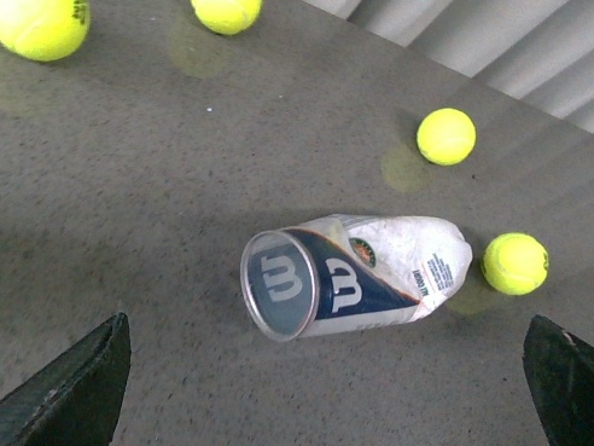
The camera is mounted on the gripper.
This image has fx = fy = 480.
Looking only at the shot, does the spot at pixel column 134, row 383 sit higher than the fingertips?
no
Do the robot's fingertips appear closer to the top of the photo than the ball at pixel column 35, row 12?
no
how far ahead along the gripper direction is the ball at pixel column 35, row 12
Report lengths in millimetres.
263 mm
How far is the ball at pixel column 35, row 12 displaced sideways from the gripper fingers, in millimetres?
166 mm left
